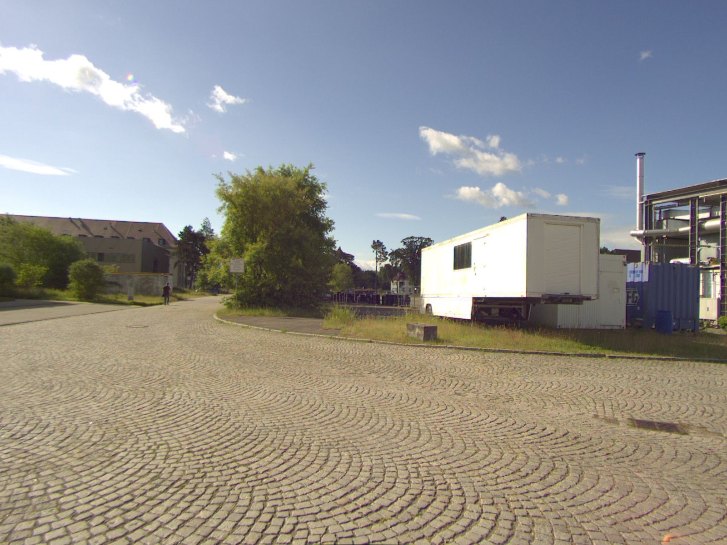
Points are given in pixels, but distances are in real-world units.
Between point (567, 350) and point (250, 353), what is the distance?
26.9 feet

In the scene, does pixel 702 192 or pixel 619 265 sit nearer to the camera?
pixel 619 265

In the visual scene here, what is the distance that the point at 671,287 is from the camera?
60.2 ft

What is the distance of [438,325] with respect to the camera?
16547 millimetres

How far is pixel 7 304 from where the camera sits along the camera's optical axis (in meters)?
23.5

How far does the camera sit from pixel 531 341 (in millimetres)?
12595

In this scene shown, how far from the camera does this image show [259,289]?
84.2 ft

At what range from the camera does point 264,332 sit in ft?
48.4

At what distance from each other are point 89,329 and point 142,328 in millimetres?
1548

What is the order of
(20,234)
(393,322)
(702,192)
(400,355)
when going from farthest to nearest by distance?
(20,234)
(702,192)
(393,322)
(400,355)

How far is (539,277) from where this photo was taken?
531 inches

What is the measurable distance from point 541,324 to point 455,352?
6.51m

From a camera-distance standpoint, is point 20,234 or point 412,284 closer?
point 412,284

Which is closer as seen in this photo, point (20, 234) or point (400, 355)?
point (400, 355)

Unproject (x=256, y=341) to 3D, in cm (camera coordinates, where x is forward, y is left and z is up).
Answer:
(1249, 299, -186)

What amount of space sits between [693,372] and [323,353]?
7915 millimetres

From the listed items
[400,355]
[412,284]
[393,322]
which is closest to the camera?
[400,355]

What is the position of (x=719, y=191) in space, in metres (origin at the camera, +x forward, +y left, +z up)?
(24.72, -19.54, 4.27)

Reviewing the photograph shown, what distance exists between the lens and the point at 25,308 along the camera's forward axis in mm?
21243

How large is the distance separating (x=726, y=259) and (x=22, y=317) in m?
30.6

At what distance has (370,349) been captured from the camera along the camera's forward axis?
1156cm

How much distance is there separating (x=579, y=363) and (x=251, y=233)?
2044cm

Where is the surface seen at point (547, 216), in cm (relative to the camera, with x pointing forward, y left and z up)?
(1363, -559, 163)
